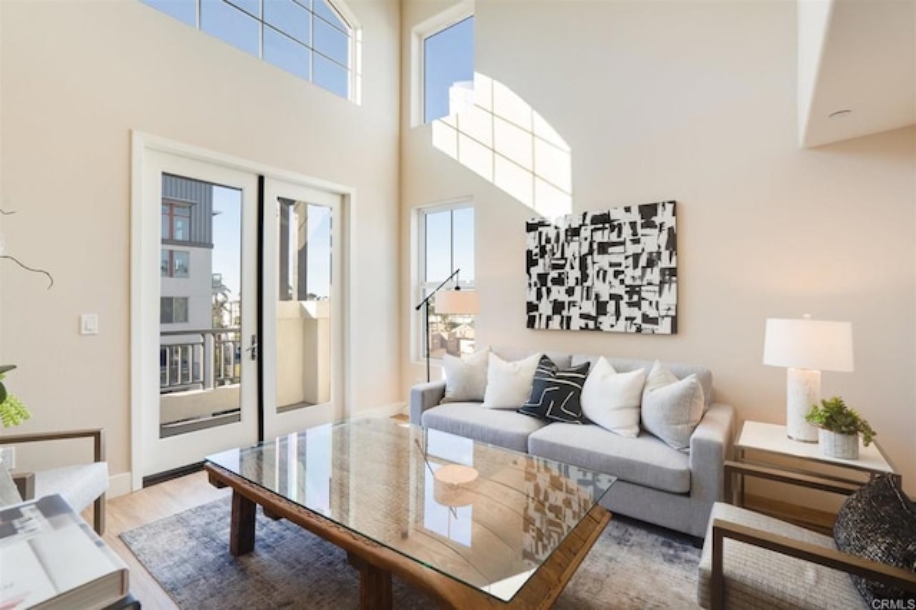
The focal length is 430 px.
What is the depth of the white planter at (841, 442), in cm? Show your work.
Edges: (818, 441), (860, 448)
Physical span ≈ 19.8 cm
Span in pixels = √((860 − 818)² + (448 − 441)²) = 43 px
Depth = focal length × physical span ÷ span in pixels = 430 × 19.8 ÷ 43 = 198.0 cm
